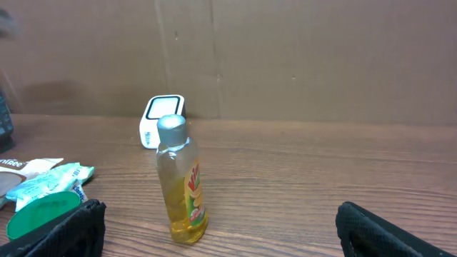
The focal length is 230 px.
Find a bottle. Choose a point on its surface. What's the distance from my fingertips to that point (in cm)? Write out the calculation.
Where the fingertips would meet: pixel (225, 212), depth ≈ 9.5 cm
Bottle: pixel (181, 186), depth ≈ 25.8 cm
Ahead = object depth − fingertip depth = 25.8 − 9.5 = 16.3 cm
Right of the fingertips ≈ -5.0 cm
Down from the fingertips ≈ 3.1 cm
Total distance = √(ahead² + right² + down²) = √(16.3² + (-5.0)² + 3.1²) = 17.3 cm
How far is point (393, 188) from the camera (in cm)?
35.9
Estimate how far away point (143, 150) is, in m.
0.518
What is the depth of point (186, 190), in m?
0.263
